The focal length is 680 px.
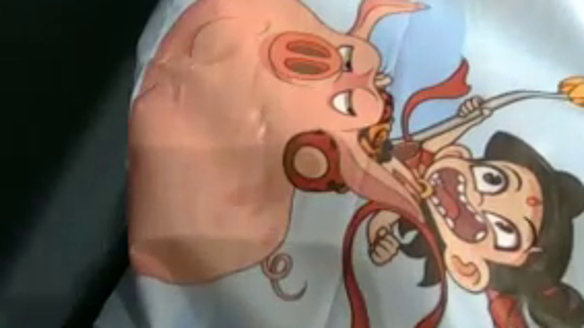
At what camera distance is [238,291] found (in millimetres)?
83

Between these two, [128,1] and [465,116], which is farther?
[128,1]

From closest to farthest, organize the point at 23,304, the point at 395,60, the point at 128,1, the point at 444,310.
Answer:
the point at 444,310 → the point at 395,60 → the point at 23,304 → the point at 128,1

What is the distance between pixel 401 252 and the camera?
82 mm

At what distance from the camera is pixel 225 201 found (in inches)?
3.54

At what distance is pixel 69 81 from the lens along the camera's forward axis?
239 mm

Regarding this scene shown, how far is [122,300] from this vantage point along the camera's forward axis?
0.291 ft

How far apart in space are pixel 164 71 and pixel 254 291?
1.50 inches

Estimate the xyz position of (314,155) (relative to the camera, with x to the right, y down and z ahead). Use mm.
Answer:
(3, -1, 90)

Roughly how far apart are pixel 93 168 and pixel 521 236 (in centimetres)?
16.5

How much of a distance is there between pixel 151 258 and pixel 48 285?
0.130 m

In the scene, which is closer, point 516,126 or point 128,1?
point 516,126

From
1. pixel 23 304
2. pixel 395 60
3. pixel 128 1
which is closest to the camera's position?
pixel 395 60

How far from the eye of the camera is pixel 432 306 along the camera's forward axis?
0.078 m

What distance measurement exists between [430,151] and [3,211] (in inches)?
6.59

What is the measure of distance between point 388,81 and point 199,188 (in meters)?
0.031

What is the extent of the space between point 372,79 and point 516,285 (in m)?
0.035

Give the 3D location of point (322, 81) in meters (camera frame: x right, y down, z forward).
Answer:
(0.005, -0.012, 0.098)

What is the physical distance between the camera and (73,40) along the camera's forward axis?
247mm

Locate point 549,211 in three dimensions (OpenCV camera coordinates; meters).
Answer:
(0.033, 0.006, 0.085)

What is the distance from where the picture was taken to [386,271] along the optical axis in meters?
0.081

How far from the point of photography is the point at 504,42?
3.91 inches

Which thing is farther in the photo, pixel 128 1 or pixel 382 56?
pixel 128 1
